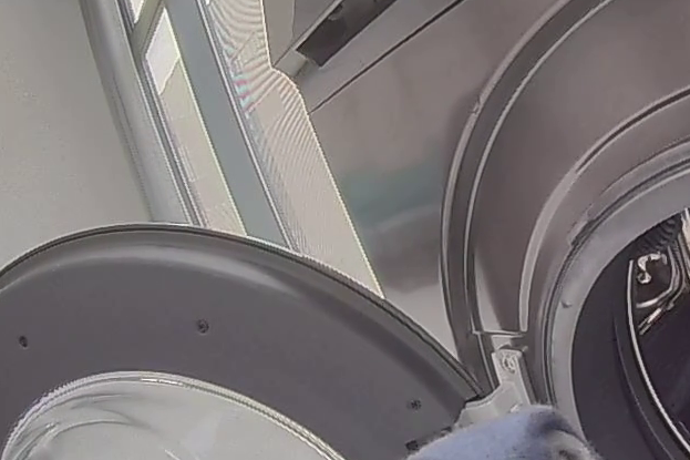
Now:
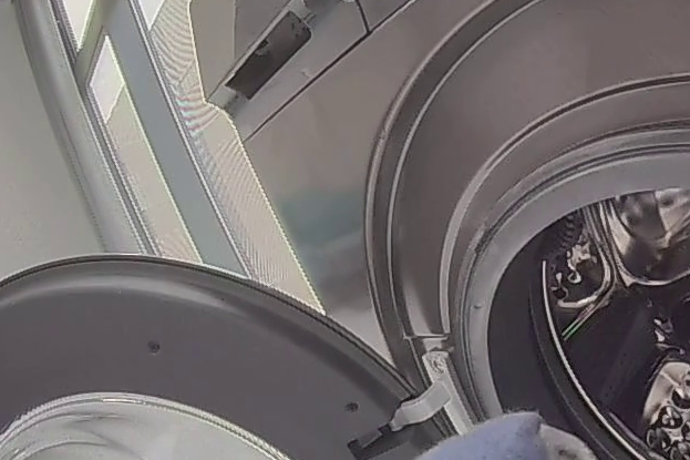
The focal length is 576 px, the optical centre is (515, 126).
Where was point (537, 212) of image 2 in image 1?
[654, 203]
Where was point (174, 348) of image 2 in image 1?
[224, 329]
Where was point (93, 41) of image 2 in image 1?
[151, 13]
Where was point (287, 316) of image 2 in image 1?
[344, 299]
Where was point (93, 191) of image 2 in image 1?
[144, 161]
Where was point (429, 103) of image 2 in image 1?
[533, 75]
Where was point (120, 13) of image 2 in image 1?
out of view
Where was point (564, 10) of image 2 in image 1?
out of view
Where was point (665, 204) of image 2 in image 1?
out of view
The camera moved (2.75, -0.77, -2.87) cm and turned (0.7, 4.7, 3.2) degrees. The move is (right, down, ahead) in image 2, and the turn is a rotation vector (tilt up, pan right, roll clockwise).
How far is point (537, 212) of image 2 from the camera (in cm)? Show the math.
In image 1: (654, 203)
Lens distortion: small
Corrected for the turn = (654, 203) rotated by (-0.7, -4.7, -3.2) degrees = (609, 202)
Disparity in x = 609 - 537 = 72 px
Pixels from centre = 609 - 515 = 94 px
Depth = (focal length · move right - pixels from centre · move ahead) / disparity = (576 · 2.75 - 94 · (-2.87)) / 72 = (1584 - (-269.78)) / 72 = 1853.78 / 72 = 25.7 cm
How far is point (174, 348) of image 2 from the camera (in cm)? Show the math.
In image 1: (224, 329)
Lens distortion: too large to triangulate
Depth ≈ 30.4 cm
